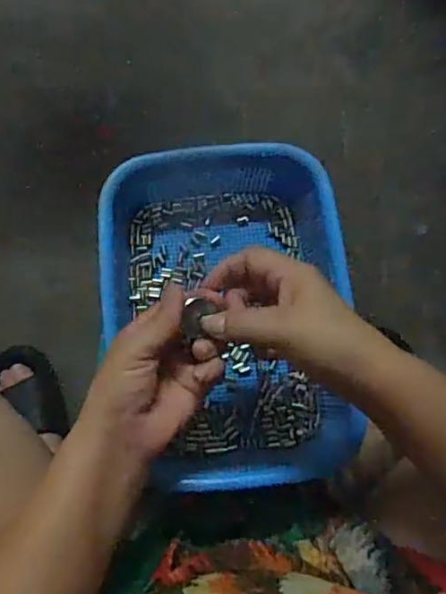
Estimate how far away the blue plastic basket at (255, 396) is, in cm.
49.3
